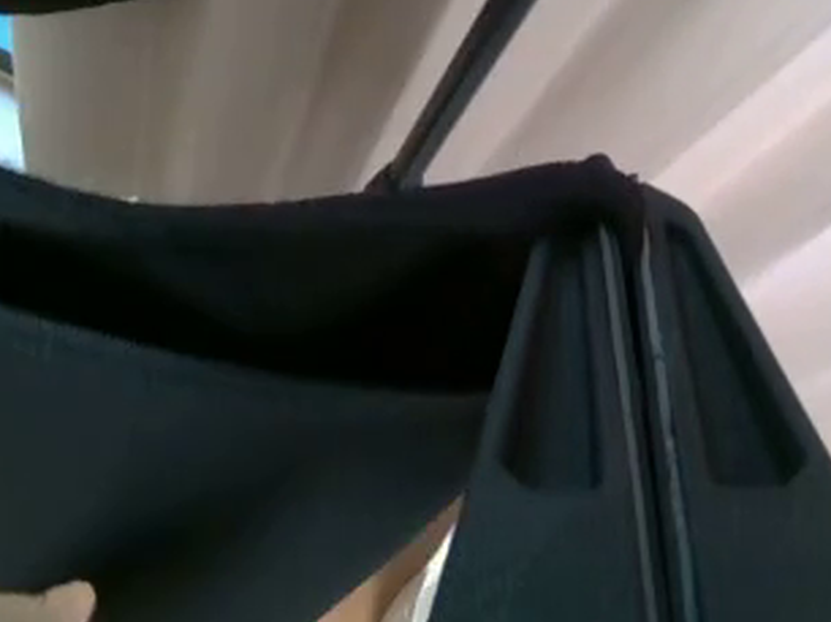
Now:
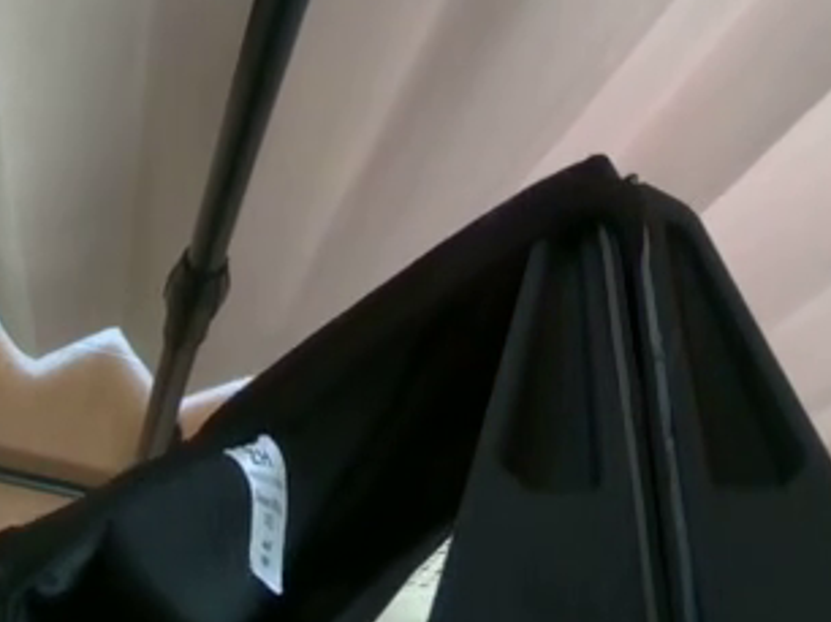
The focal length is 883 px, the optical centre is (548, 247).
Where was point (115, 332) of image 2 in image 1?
hidden
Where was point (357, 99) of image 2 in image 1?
[530, 56]
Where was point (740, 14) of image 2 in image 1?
out of view
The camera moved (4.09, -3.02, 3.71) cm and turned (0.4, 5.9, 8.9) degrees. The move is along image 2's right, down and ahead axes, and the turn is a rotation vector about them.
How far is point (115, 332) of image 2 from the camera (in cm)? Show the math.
Match in image 1: hidden, so can't triangulate
Estimated depth ≈ 118.2 cm
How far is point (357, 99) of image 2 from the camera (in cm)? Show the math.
Match in image 1: (530, 56)
Lens distortion: small
With the camera's turn undone = (530, 56) rotated by (-0.4, -5.9, -8.9) degrees = (410, 73)
Shift in x = 410 - 357 = 53 px
Pixels from centre = 410 - 548 = -138 px
Depth = (focal length × move right - pixels from centre × move ahead) / shift = (883 × 4.09 - (-138) × 3.71) / 53 = (3611.47 - (-511.98)) / 53 = 4123.45 / 53 = 77.8 cm
